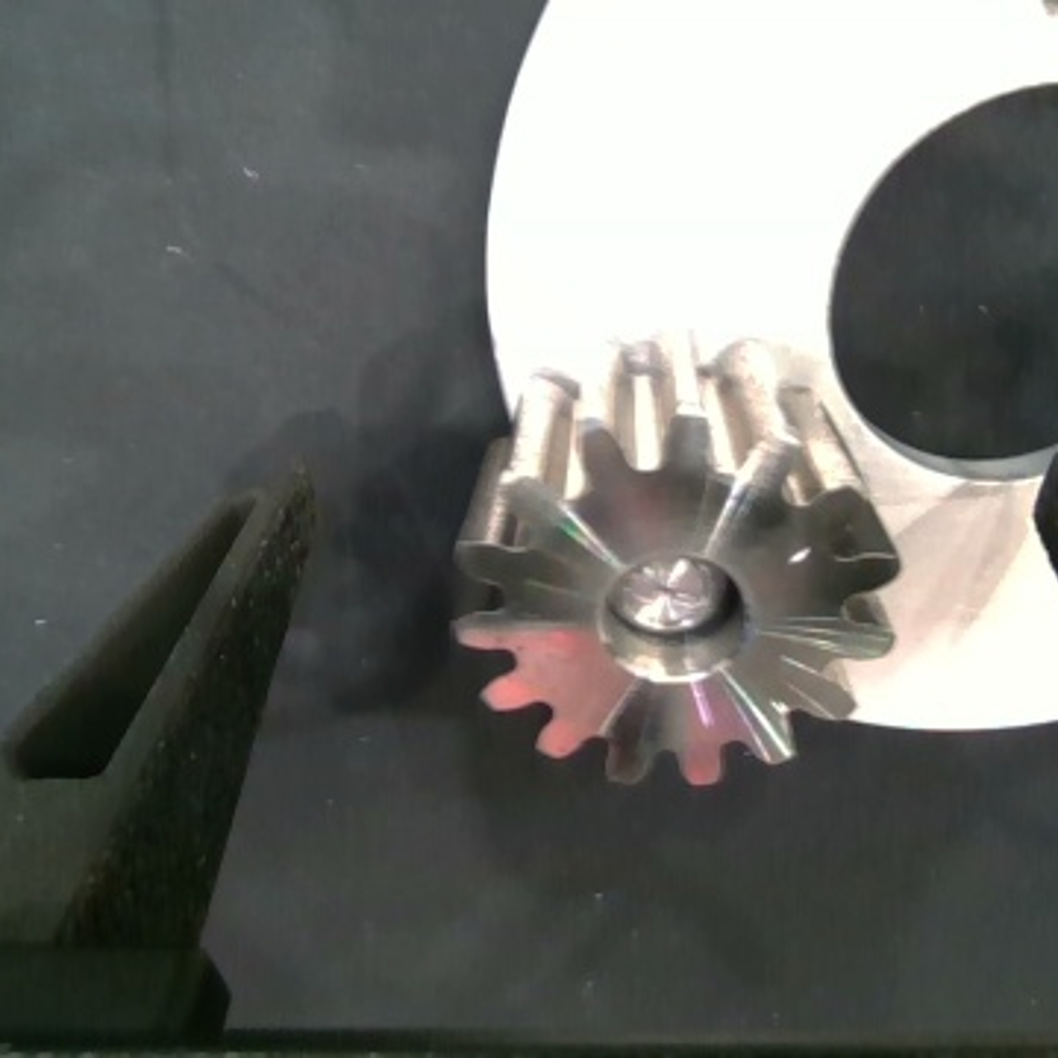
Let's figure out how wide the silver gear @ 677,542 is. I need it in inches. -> Close to 1.8in.
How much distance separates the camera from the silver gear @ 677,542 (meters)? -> I'd say 0.100m.
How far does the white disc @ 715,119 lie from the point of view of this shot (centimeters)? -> The white disc @ 715,119 sits about 11.5cm away.
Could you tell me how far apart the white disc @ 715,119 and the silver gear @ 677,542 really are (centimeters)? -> Just about 5.4cm.
